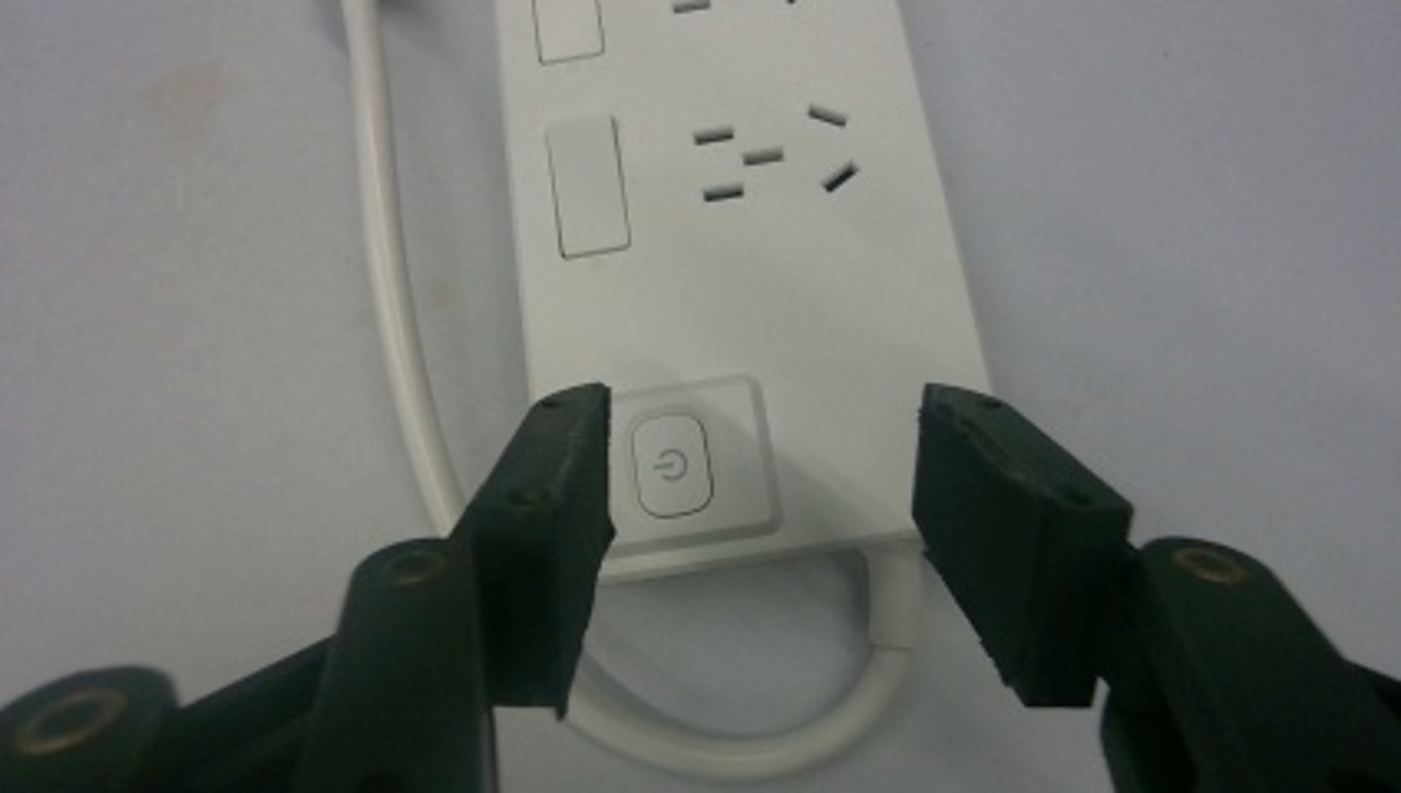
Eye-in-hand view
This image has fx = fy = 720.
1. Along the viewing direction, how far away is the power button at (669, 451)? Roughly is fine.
13 cm
